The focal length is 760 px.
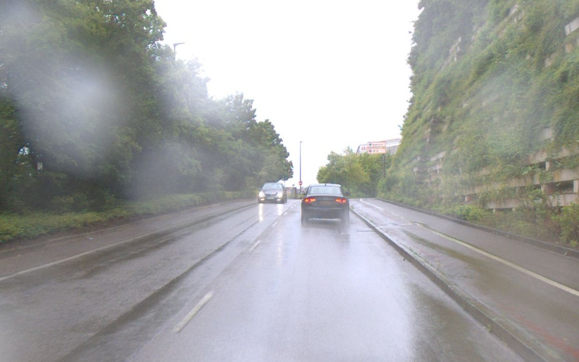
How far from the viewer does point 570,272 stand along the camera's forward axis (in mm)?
11075

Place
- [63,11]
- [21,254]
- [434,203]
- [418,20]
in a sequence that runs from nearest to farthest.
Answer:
[21,254] → [63,11] → [434,203] → [418,20]

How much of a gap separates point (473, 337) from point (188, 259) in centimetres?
791

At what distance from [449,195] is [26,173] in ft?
52.5

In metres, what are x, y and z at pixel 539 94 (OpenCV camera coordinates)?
(6.90, -2.28, 20.51)

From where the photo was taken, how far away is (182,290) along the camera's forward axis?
407 inches

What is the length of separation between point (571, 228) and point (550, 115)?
6031 millimetres

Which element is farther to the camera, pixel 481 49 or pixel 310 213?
pixel 481 49

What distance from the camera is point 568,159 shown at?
1713 centimetres

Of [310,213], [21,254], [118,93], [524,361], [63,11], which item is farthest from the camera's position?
[118,93]

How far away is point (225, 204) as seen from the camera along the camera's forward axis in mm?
46355

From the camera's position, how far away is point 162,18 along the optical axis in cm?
2870

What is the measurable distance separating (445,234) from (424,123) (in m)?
29.2

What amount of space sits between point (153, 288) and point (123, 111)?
17.2 meters

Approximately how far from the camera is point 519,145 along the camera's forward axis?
21.2 metres

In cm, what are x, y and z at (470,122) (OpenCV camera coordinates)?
(714, -219, 2951)

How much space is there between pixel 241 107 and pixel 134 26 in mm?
40762

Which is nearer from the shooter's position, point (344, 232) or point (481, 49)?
point (344, 232)

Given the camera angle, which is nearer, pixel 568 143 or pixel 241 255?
pixel 241 255

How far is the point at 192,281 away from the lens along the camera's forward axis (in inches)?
448

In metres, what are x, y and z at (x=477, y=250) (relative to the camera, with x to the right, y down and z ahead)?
(3.77, 1.33, 14.96)

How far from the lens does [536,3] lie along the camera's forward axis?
76.9 feet

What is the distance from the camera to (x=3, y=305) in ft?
30.6
